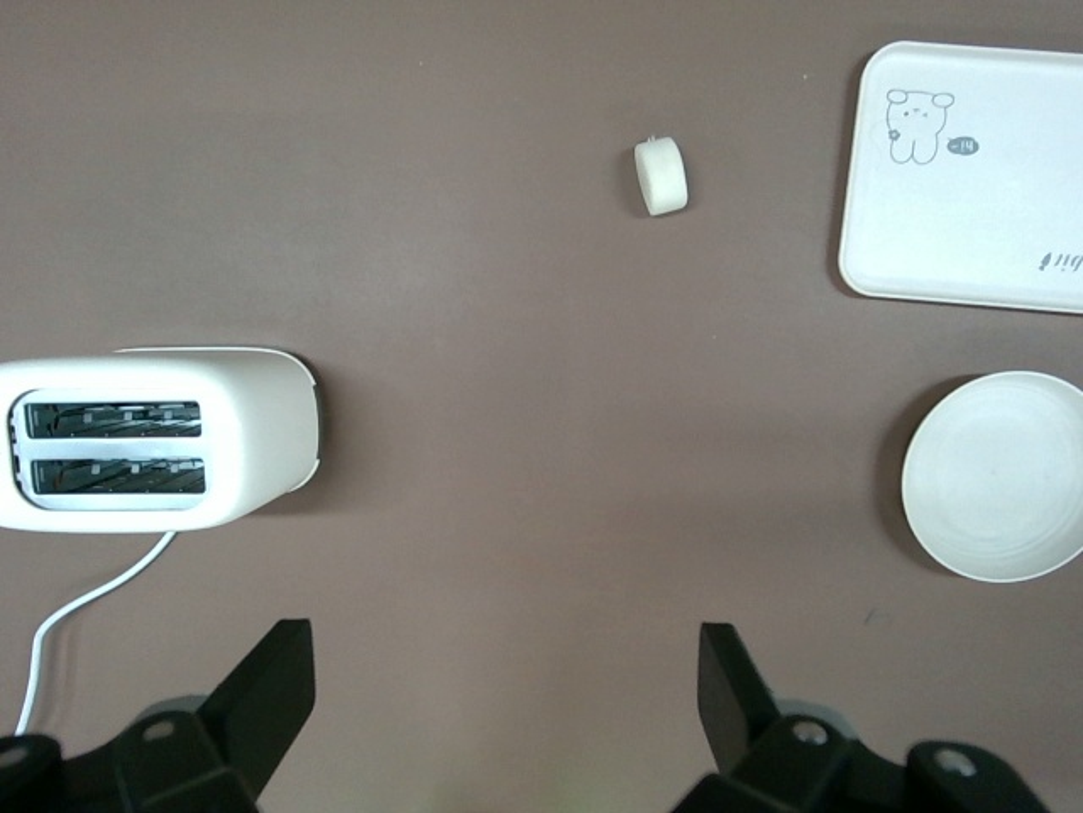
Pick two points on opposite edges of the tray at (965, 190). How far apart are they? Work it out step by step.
Physical size ≈ 22.2 cm
Edge pixels: (959, 301), (979, 48)
Size in pixels = √((979 − 959)² + (301 − 48)²) = 254 px
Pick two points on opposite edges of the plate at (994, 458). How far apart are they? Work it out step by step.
Physical size ≈ 19.6 cm
Edge pixels: (992, 375), (992, 581)
Size in pixels = 581 − 375 = 206 px
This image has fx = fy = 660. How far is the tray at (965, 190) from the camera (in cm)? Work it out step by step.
Distance = focal length × physical size / size in pixels = 660 × 22.2 / 254 = 57.7 cm
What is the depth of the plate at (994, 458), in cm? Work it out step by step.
Distance = focal length × physical size / size in pixels = 660 × 19.6 / 206 = 62.8 cm
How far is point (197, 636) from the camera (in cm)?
65.5
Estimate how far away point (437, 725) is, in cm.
66.4
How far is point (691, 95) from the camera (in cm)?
58.9
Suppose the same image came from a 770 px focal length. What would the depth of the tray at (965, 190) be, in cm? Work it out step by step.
Distance = focal length × physical size / size in pixels = 770 × 22.2 / 254 = 67.3 cm
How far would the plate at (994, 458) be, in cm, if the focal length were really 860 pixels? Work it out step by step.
Distance = focal length × physical size / size in pixels = 860 × 19.6 / 206 = 81.8 cm
